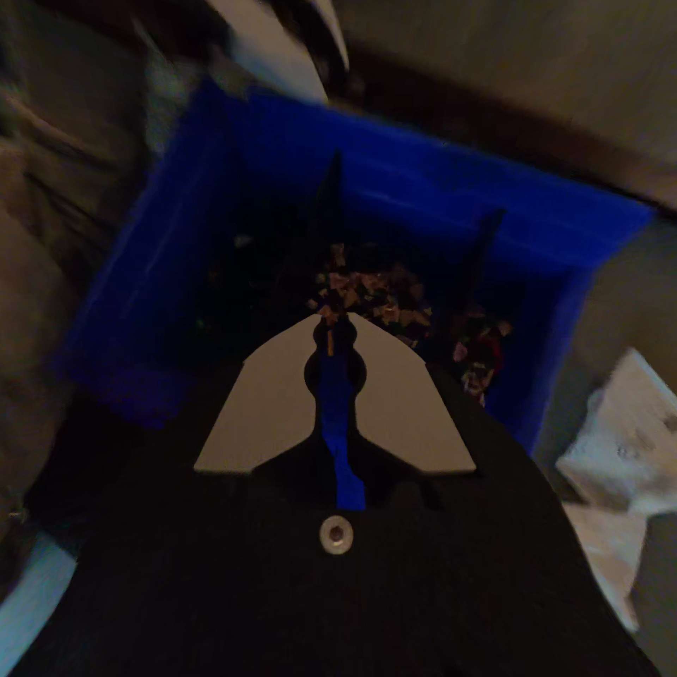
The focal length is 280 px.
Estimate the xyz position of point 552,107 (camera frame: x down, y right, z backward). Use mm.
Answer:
(-182, 168, -224)

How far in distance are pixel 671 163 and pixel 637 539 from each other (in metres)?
0.283

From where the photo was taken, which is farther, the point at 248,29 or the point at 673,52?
the point at 673,52

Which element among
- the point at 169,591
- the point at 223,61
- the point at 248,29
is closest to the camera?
the point at 169,591

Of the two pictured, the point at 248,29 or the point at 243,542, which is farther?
the point at 248,29

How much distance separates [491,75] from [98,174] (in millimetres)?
334

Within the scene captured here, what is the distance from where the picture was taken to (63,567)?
25.8 cm

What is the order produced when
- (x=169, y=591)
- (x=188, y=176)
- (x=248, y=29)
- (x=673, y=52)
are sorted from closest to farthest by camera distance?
(x=169, y=591), (x=248, y=29), (x=188, y=176), (x=673, y=52)

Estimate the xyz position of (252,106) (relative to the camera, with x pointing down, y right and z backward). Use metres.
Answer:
(-0.152, -0.056, -0.186)

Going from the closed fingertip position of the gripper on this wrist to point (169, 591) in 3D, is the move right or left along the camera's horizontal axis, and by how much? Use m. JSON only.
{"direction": "left", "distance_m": 0.024}

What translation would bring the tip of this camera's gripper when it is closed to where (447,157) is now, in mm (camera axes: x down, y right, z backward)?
(-97, 65, -25)

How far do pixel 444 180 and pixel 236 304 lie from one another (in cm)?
19.2

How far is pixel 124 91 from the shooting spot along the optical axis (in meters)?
0.208

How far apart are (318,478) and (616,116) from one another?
1.168ft

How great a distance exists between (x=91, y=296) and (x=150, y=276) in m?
0.039

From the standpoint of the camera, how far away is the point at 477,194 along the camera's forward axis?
0.180 meters

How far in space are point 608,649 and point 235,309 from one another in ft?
0.870

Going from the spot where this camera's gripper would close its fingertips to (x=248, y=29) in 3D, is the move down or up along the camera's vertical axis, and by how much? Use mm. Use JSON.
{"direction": "up", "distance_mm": 144}

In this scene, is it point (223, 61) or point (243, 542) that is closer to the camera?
point (243, 542)

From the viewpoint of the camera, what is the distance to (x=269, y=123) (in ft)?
0.632

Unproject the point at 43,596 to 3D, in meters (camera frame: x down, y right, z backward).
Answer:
(0.235, -0.268, -0.258)

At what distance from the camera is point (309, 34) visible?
0.563 feet

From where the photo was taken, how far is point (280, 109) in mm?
180

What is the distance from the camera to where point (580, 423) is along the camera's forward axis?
0.236 metres

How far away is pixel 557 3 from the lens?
0.765ft

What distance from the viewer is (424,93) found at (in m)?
0.253

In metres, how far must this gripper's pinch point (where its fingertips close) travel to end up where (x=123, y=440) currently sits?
0.240
